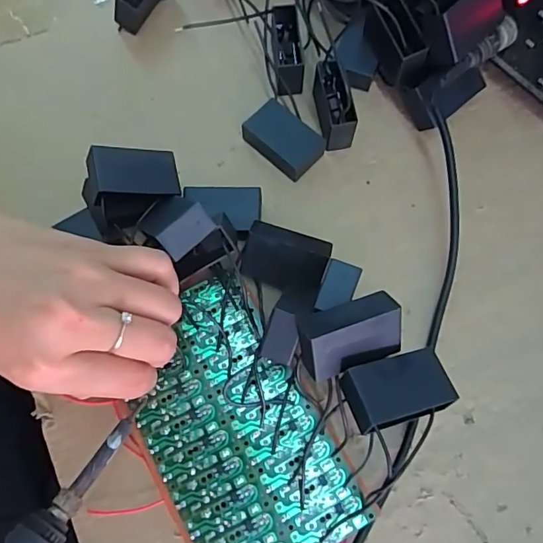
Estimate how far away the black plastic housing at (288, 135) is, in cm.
31.0
